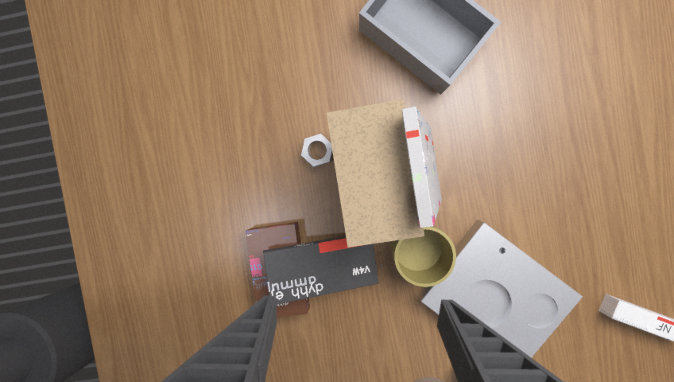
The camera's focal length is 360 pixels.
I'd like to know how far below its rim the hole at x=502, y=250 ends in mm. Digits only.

7

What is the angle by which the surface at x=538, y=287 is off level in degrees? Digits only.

0

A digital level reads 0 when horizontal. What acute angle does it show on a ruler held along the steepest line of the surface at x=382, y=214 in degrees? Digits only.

0

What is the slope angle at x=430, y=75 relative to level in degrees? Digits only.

90

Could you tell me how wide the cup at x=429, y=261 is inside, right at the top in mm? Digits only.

43

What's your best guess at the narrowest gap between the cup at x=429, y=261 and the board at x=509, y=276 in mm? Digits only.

4

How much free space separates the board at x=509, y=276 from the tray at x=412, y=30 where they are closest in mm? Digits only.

116

